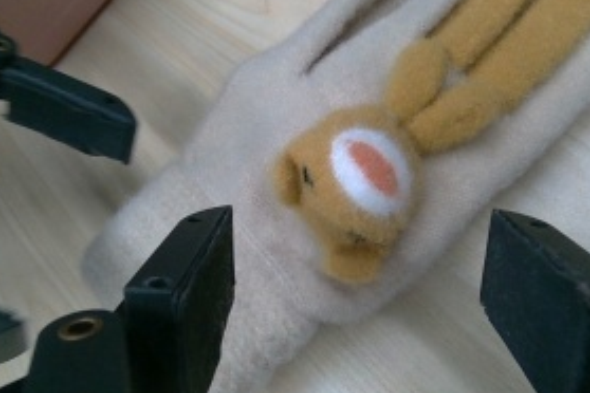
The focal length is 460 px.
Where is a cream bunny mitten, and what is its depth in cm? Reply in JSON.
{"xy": [438, 94], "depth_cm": 13.9}
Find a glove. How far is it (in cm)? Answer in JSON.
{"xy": [320, 75], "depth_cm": 15.4}
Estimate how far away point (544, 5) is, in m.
0.15
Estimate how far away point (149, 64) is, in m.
0.22
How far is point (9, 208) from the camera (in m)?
0.22
